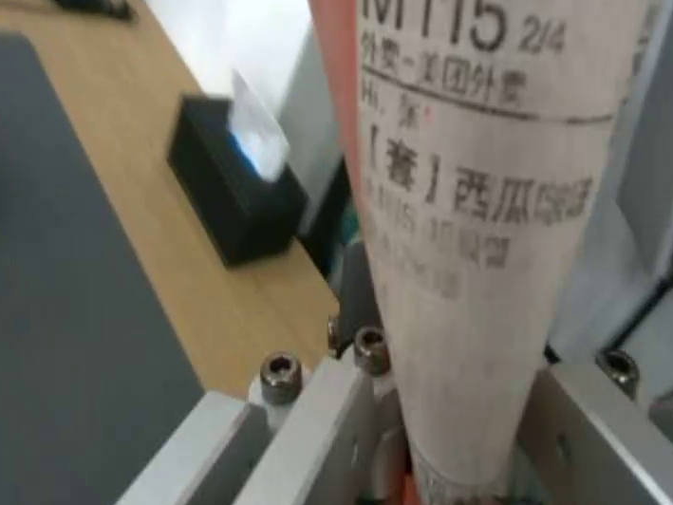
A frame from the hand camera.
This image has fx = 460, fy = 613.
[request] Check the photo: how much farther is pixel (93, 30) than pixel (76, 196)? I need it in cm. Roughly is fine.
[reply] approximately 18cm
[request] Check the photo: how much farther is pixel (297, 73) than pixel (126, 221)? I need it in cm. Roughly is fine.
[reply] approximately 17cm
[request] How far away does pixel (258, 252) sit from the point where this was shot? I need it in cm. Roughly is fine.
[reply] approximately 70cm
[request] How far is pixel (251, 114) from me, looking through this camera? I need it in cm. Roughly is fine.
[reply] approximately 68cm
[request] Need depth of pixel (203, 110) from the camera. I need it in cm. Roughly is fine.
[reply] approximately 70cm
